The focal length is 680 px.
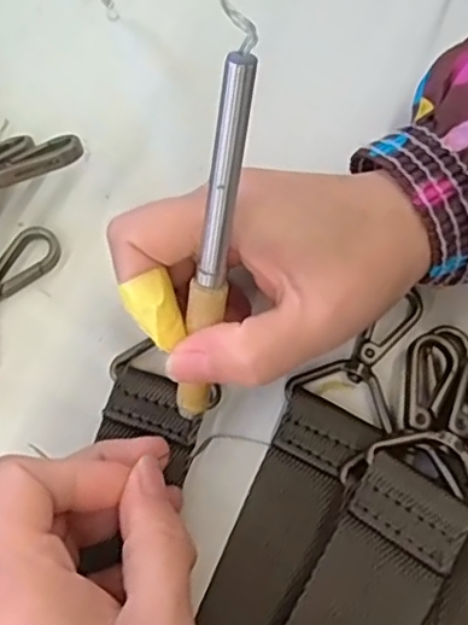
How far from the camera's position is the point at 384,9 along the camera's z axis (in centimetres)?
33.1

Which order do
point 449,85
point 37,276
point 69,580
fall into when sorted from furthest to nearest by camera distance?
point 37,276 → point 449,85 → point 69,580

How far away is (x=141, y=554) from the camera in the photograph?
0.699 feet

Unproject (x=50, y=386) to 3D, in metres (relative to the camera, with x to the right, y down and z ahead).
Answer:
(-0.071, 0.027, 0.272)

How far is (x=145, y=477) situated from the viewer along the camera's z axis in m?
0.23

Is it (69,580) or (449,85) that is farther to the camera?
(449,85)

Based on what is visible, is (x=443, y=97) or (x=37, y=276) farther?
(x=37, y=276)

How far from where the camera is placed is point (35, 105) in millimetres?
300

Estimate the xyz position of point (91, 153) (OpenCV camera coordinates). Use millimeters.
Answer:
(-63, -71, 293)

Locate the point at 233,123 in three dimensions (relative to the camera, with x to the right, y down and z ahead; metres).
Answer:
(0.000, -0.053, 0.185)

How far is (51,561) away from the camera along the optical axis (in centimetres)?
19.9

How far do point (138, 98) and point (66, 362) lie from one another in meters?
0.12

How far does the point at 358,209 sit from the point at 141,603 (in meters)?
0.13

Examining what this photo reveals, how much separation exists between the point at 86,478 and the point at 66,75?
18.5 centimetres

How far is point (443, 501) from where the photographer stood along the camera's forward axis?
0.23 m

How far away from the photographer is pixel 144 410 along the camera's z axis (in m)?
0.26

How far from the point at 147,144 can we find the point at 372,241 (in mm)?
117

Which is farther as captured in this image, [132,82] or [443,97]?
[132,82]

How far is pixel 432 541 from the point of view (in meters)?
0.23

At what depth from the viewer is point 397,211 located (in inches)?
9.14

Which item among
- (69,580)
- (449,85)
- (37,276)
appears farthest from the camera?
(37,276)

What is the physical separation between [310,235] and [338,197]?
0.02 m

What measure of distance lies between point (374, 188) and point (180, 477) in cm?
12.6
